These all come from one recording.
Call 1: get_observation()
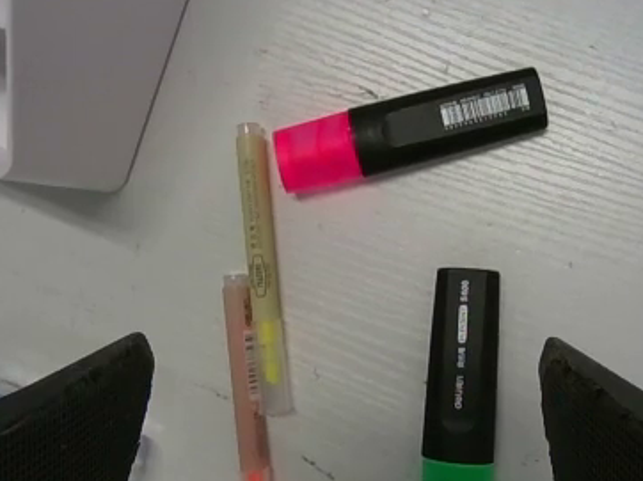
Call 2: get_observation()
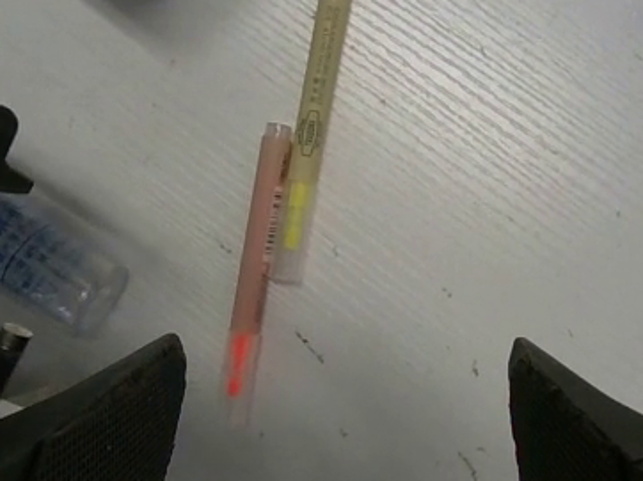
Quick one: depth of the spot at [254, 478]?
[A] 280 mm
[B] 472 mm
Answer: A
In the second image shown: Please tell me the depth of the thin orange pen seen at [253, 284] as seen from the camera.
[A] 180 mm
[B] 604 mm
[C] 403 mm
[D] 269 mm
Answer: D
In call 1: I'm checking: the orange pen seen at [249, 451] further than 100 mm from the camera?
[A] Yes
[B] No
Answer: A
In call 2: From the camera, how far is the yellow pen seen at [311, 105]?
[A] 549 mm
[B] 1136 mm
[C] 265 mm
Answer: C
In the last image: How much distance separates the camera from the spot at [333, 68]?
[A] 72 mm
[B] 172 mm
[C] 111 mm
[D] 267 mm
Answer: D
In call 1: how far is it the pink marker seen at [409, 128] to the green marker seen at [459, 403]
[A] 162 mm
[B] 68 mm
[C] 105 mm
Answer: C
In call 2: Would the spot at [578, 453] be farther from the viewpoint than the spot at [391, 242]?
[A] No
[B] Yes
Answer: A
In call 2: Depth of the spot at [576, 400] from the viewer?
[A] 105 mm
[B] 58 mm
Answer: A
